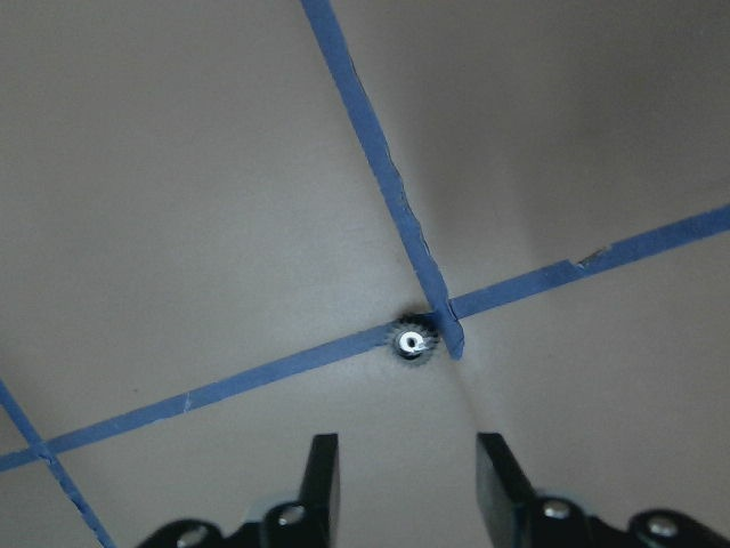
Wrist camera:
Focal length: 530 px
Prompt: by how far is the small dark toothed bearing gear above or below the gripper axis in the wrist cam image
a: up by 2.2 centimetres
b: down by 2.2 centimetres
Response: a: up by 2.2 centimetres

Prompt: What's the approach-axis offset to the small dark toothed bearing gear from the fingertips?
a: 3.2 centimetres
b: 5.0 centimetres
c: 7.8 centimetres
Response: c: 7.8 centimetres

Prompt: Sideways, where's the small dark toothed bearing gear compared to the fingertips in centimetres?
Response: Right by 0.9 centimetres

